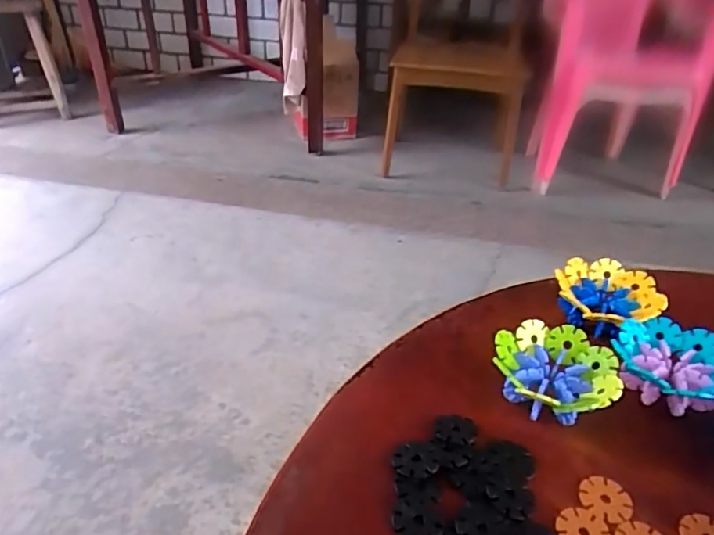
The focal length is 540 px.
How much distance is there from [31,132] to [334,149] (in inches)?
48.03

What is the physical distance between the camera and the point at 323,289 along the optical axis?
1404 mm

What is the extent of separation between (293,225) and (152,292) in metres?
0.45

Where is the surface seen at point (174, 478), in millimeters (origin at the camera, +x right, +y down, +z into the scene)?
(-322, 371, 934)

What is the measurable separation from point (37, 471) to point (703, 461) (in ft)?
3.27

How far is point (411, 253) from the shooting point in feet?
4.99

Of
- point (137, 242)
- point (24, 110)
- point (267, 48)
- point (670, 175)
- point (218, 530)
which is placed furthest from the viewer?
point (267, 48)

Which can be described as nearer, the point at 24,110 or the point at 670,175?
the point at 670,175

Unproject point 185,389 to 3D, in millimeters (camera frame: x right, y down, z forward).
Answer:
(-359, 255, 1113)

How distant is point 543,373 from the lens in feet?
1.35

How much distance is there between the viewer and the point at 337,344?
1.23m

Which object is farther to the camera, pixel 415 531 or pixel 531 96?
pixel 531 96

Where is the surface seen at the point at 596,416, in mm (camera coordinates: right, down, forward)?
(182, 114, 414)

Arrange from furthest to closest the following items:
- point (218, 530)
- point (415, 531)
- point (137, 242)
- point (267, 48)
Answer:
point (267, 48) → point (137, 242) → point (218, 530) → point (415, 531)

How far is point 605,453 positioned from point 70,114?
2.40 m

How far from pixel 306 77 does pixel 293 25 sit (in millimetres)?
180

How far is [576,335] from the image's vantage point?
43.1cm

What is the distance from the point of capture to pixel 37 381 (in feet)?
3.59

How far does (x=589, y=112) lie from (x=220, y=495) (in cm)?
151.5

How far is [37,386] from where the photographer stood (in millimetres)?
1085

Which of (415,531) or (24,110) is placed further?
(24,110)

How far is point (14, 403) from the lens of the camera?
105.3cm

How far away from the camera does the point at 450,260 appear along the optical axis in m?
1.49
